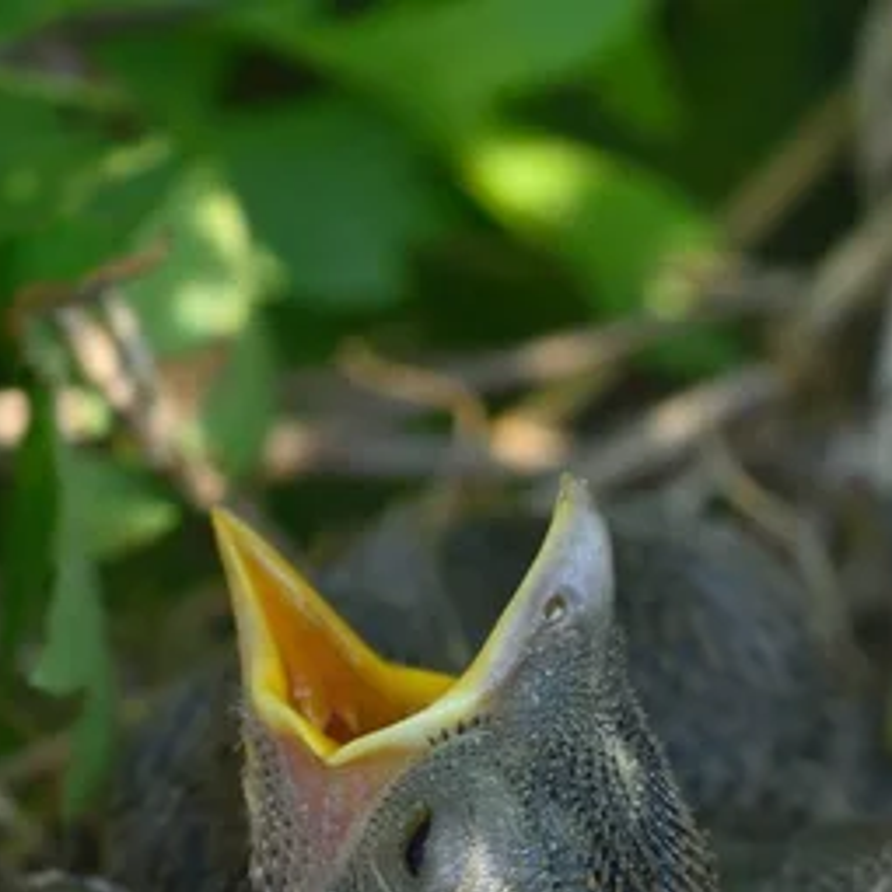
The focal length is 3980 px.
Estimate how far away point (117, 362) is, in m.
0.31
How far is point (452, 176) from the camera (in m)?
0.35
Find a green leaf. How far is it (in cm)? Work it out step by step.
Location: (78, 631)
Endpoints: (68, 446), (85, 806)
Apparent size = √((85 − 68)² + (806 − 446)²) = 360 px
True size ≈ 2.7 cm
Depth = focal length × true size / apparent size = 3980 × 2.7 / 360 = 29.9 cm
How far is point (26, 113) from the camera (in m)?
0.32
